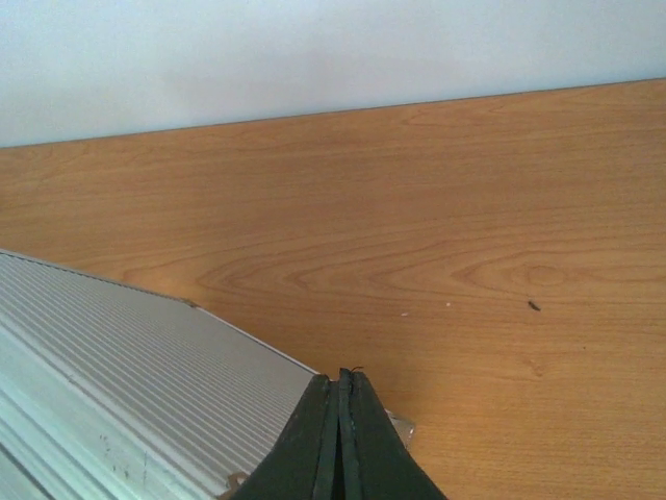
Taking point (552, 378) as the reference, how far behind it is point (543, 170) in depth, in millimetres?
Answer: It's 72 mm deeper.
